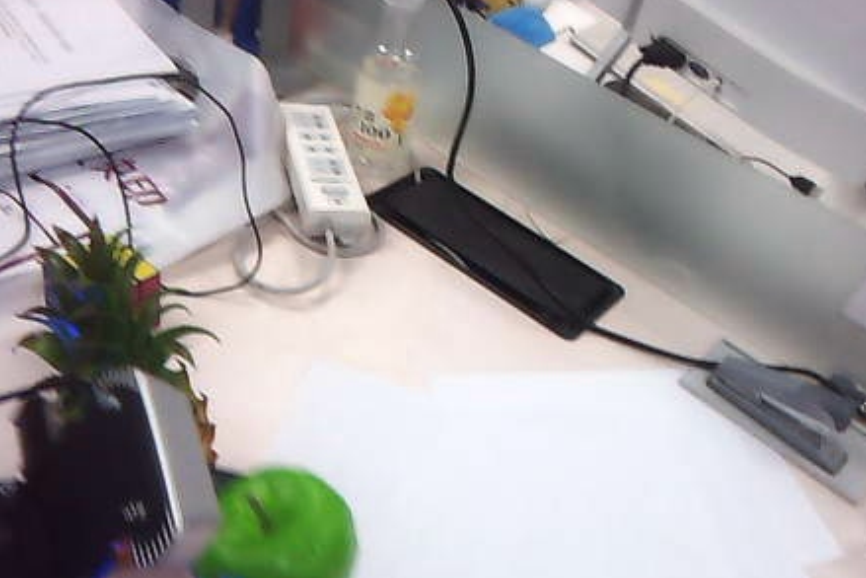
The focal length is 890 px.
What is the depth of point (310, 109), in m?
0.934
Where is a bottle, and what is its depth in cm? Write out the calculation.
Pixel: (385, 101)
Edge pixels: (357, 79), (417, 85)
Apparent size = √((417 - 357)² + (85 - 79)²) = 60 px
Actual size ≈ 6.0 cm
Distance = focal length × actual size / apparent size = 890 × 6.0 / 60 = 89.0 cm
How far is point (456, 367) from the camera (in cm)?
76.5
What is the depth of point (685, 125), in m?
0.928
